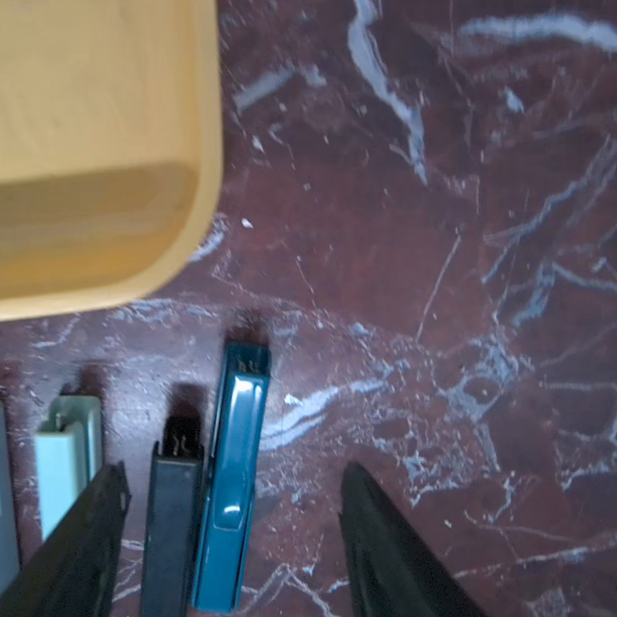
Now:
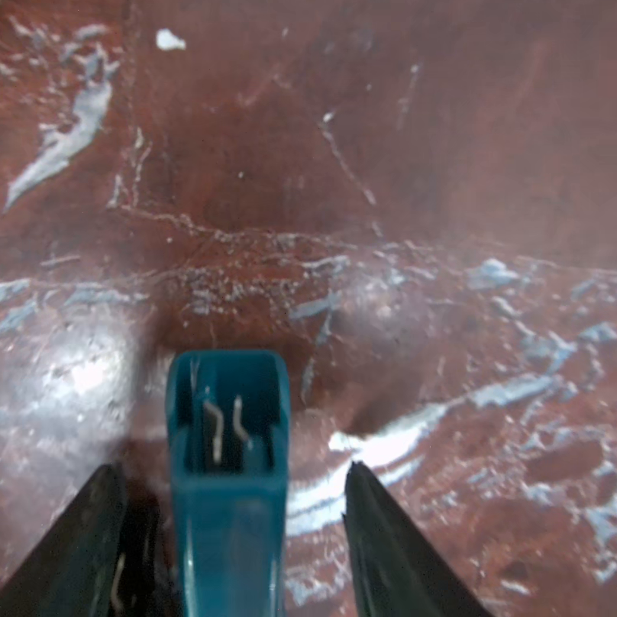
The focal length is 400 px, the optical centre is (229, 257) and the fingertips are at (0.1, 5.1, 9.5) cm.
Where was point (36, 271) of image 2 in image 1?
[175, 297]
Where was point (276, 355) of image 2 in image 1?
[268, 348]
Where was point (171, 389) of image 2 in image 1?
[226, 351]
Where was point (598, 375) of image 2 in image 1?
[403, 384]
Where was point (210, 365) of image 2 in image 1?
[239, 348]
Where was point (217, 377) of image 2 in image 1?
[242, 352]
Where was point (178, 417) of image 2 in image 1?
[229, 360]
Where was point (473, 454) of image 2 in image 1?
[349, 416]
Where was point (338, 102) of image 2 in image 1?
[303, 253]
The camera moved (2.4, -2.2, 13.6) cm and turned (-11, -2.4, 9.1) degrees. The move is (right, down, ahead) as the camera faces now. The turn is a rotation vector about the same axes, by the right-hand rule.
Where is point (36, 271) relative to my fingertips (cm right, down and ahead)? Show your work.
Match in image 1: (175, 297)
Lens distortion: small
With the camera's turn undone = (175, 297) rotated by (11, 2.4, -9.1) degrees = (193, 227)
Parallax in x = 193 - 36 = 157 px
Pixels from centre = 193 - 229 = -36 px
Depth = (focal length × move right - pixels from centre × move ahead) / parallax = (400 × 2.4 - (-36) × 13.6) / 157 = (960 - (-489.6)) / 157 = 1449.6 / 157 = 9.2 cm
Right of the camera = (x - centre x) × depth / focal length = (36 - 229) × 9.2 / 400 = -4.4 cm
Down from the camera = (y - centre y) × depth / focal length = (271 - 257) × 9.2 / 400 = 0.3 cm
From the fingertips = (right, down, depth) - fingertips = (-4.4, 0.3, 9.2) - (0.1, 5.1, 9.5) = (-4.5, -4.8, -0.3) cm
If I closed now, would that point be between the fingertips? no
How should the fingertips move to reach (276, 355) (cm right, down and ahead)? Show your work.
Match in image 1: (268, 348)
Lens distortion: small, but non-square pixels can throw off triangulation
Estimated depth ≈ 9.2 cm
Right of the camera ≈ 1.1 cm
Down from the camera ≈ 2.1 cm
From the fingertips = (right, down, depth) - fingertips = (1.1, 2.1, 9.2) - (0.1, 5.1, 9.5) = (1.0, -3.0, -0.3) cm
If I closed now, would that point be between the fingertips? no
